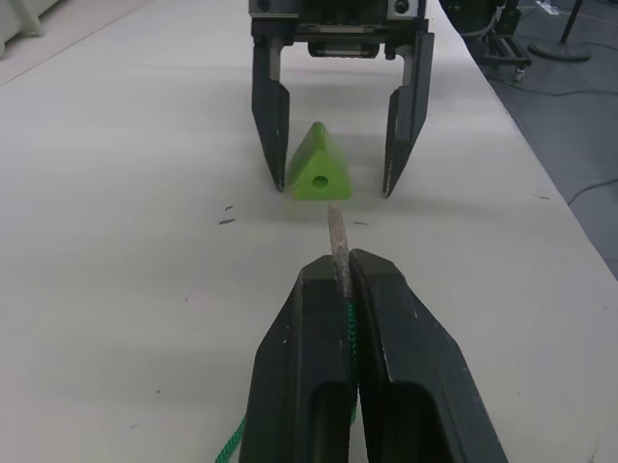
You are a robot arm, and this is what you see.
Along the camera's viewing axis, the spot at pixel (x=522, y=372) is 12.1 cm out.
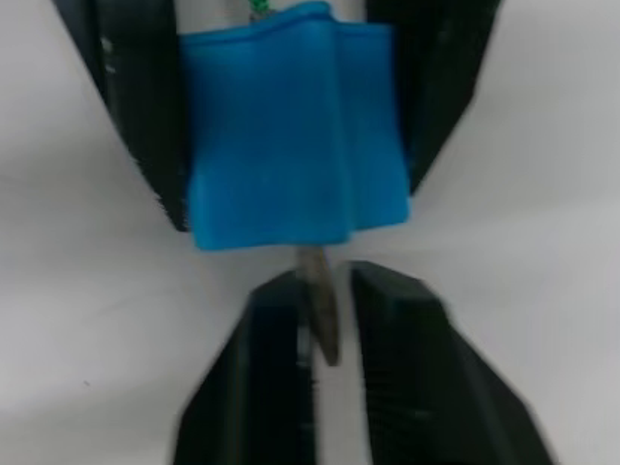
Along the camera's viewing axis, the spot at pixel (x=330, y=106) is 7.6 cm out.
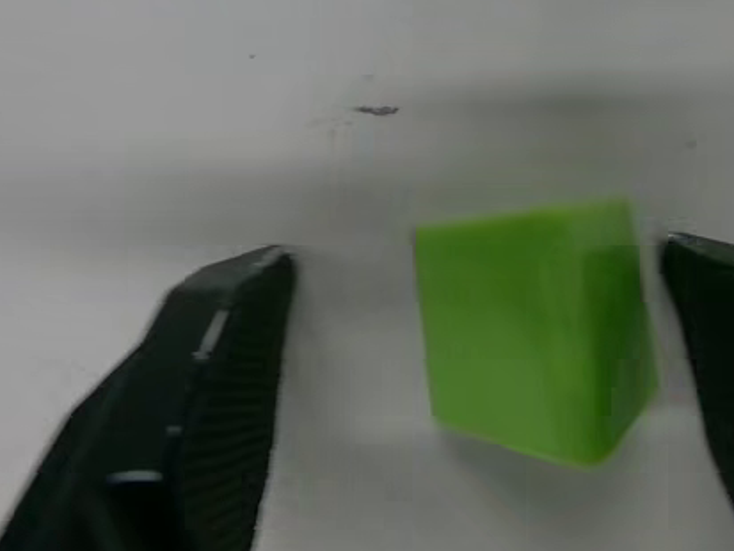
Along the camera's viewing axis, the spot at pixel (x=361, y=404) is 10.1 cm out.
